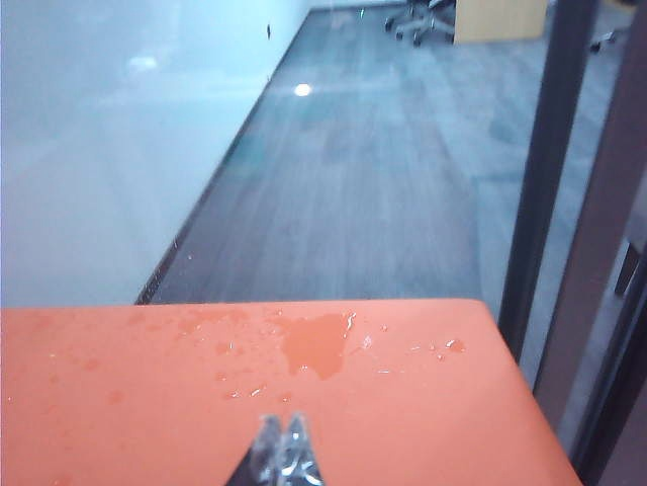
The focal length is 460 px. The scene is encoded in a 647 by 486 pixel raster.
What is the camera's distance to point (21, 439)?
1.183 ft

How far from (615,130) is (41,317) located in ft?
1.791

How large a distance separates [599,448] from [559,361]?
231 mm

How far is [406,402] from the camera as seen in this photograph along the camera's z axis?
0.369 metres

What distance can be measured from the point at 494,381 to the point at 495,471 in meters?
0.079

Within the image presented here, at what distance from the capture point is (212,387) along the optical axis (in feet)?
1.292

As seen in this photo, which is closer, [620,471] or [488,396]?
[488,396]

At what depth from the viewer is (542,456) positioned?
326mm

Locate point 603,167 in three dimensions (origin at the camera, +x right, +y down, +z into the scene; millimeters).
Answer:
(196, -53, 330)

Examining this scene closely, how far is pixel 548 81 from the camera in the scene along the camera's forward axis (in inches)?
16.84

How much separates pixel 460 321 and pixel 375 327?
0.081 m

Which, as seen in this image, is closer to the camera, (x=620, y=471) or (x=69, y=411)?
(x=69, y=411)

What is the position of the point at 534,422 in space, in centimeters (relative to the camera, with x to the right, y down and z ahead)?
(15.5, 13.7, 34.9)

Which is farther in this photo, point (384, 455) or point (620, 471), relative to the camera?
point (620, 471)

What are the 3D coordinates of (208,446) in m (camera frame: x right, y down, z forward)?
(-0.091, 0.154, 0.348)

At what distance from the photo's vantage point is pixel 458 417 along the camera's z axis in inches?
13.96

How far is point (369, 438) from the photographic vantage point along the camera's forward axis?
34.4cm

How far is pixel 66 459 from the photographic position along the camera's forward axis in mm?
345

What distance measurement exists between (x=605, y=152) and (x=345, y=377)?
0.263 meters

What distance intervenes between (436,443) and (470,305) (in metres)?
0.159

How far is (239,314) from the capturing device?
468 mm
